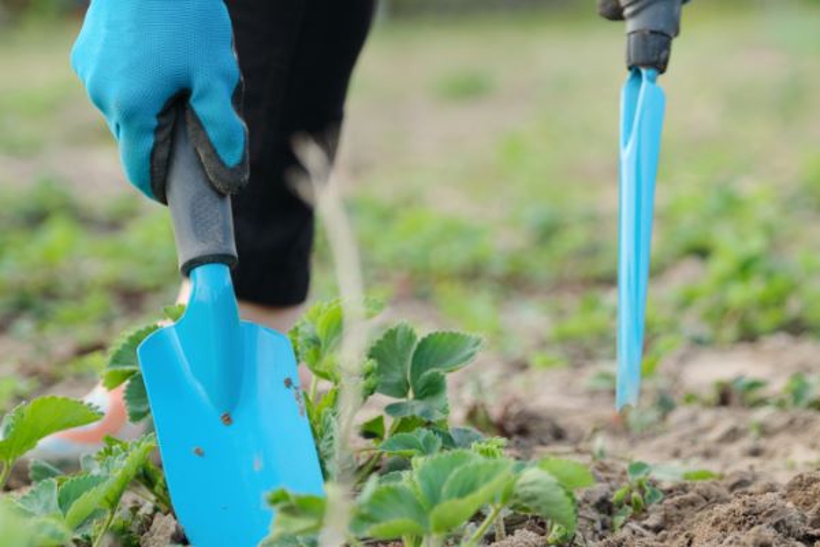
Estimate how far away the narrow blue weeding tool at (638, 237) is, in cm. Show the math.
Edge pixels: (644, 67), (631, 405)
True size parallel to the image plane ≈ 17.3 cm
Size in the image = √((644 − 631)² + (405 − 67)²) = 338 px
Focal length ≈ 5830 px
Depth = focal length × true size ÷ size in the image = 5830 × 17.3 ÷ 338 = 298.4 cm
